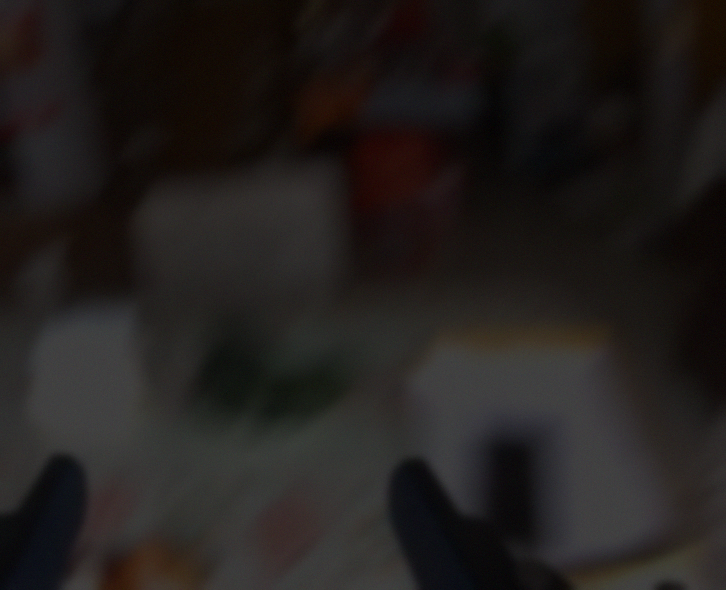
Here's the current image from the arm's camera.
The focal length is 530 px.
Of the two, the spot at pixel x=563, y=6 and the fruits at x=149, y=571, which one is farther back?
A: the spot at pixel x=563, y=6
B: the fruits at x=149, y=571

A

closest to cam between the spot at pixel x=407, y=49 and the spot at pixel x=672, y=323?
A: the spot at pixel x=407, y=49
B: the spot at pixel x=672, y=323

B

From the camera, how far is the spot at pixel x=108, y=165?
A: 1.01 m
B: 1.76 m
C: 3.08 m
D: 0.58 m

C

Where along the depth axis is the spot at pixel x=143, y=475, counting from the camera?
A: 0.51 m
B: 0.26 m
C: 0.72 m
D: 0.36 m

A

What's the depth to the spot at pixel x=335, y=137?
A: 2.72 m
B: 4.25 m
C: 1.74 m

A

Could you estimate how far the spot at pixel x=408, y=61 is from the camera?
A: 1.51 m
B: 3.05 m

B

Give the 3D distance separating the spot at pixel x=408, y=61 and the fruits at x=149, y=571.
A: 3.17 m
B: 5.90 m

A

